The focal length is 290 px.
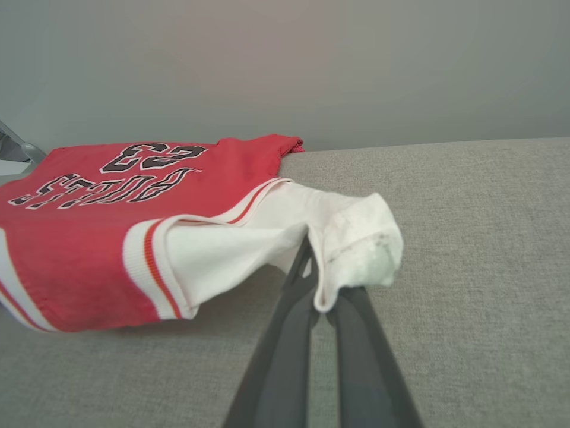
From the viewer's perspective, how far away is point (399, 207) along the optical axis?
20.4 cm

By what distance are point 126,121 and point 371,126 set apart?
0.438 metres

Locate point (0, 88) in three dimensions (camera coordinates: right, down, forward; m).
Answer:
(-0.521, -0.231, 0.555)

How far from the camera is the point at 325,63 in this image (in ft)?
1.246

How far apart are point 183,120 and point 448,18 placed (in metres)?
0.421

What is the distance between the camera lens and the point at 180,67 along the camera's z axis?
0.434m

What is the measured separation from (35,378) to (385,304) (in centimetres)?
21.4

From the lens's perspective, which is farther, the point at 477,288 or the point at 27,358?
the point at 27,358

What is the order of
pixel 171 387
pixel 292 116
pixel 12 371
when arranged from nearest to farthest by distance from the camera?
pixel 171 387 → pixel 12 371 → pixel 292 116

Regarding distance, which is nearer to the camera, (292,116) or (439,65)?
(439,65)

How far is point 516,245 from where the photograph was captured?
16.4 cm

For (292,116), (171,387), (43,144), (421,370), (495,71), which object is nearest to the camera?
(421,370)

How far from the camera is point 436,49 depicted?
0.332 m

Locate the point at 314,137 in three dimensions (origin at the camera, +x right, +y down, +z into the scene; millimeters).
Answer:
(51, -127, 482)

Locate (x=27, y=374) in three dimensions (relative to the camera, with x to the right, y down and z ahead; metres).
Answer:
(-0.158, 0.098, 0.186)

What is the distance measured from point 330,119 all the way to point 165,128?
29.9cm

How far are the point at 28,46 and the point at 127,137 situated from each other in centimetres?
19.0

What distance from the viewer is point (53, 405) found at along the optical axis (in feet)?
0.557

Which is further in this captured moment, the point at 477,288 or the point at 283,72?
the point at 283,72

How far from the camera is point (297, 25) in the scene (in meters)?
0.350

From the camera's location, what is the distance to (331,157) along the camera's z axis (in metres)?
0.267

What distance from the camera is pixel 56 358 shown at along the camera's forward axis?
188 mm

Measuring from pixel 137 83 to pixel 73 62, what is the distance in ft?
0.332
